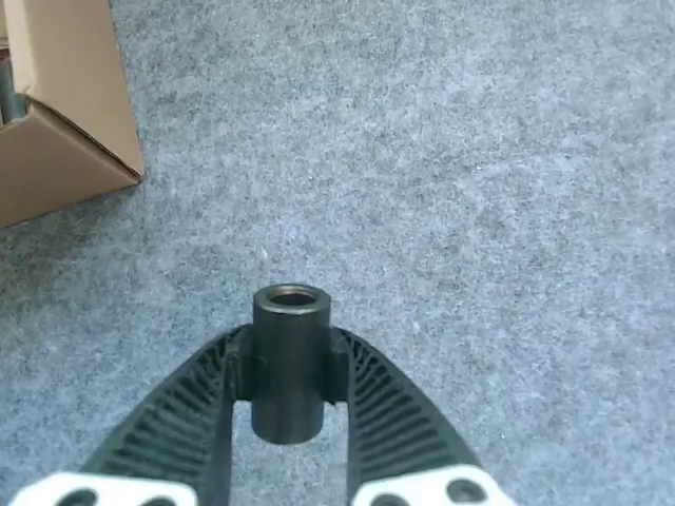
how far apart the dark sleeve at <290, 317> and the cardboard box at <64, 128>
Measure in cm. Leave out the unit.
9.9
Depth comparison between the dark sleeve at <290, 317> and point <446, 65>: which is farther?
point <446, 65>
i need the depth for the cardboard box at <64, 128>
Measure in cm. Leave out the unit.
14.8
